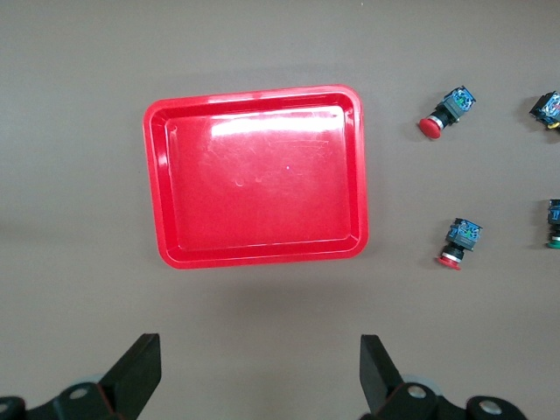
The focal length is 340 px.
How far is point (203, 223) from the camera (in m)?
0.557
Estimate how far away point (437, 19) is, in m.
0.510
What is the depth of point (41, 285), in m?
0.579
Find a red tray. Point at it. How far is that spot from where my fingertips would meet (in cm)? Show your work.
Where the fingertips would meet: pixel (261, 342), depth ≈ 16.4 cm
Red tray: pixel (257, 172), depth ≈ 54.4 cm
Forward = object depth - fingertip depth = 54.4 - 16.4 = 38.0 cm
Right of the fingertips ≈ -3.0 cm
Down from the fingertips ≈ -12.8 cm
Distance = √(forward² + right² + down²) = √(38.0² + (-3.0)² + (-12.8)²) = 40.2 cm
